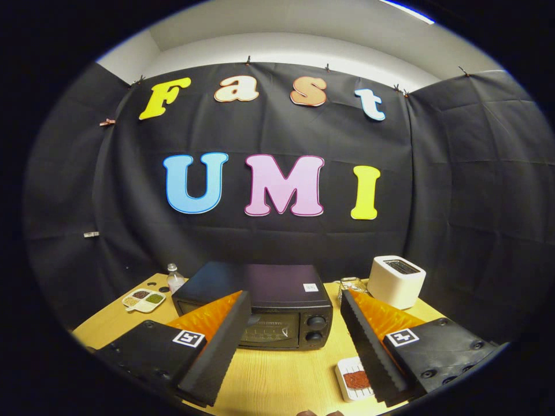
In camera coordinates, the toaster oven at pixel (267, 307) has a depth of 0.300 meters.
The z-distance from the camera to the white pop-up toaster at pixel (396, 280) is 0.436 meters.
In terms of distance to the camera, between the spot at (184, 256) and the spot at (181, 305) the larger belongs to the spot at (184, 256).
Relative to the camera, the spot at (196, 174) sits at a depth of 0.799 meters.
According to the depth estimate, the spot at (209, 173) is 0.807 meters from the camera.
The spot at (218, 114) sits 0.795 meters from the camera.
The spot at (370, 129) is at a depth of 0.895 meters.
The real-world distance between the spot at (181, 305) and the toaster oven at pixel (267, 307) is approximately 0.183 meters.
